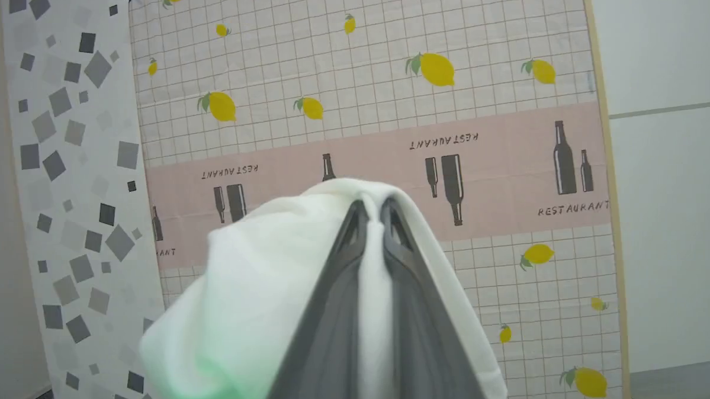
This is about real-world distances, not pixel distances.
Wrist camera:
What's the as-the-crow-flies distance from the point at (x=646, y=171) to the point at (x=450, y=124)?
Answer:
66.7 cm.
Compute the norm of the vector from the point at (x=55, y=241) to the point at (x=305, y=39).
Answer:
104.2 cm.
So how far away from us is the point at (x=112, y=372) in this picture?
Answer:
95.7 cm.
The point at (x=112, y=372) is how far from the point at (x=680, y=266)?
Answer:
185.6 cm.
What's the distance to the point at (x=646, y=171) from the camera position?
Answer:
83.9 cm.
